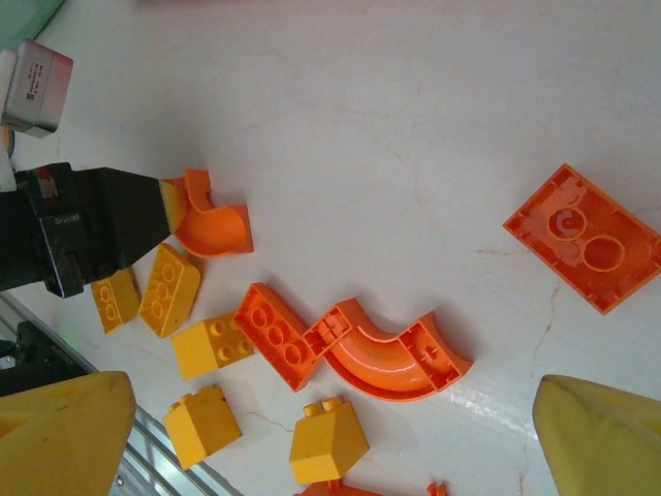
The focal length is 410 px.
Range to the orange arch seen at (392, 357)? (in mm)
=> 204 millimetres
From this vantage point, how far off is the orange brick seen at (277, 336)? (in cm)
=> 25 centimetres
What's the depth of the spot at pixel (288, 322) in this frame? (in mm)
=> 236 millimetres
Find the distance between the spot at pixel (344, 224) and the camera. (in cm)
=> 23 centimetres
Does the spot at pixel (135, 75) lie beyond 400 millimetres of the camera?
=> no
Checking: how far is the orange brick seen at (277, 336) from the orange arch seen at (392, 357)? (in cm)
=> 8 centimetres
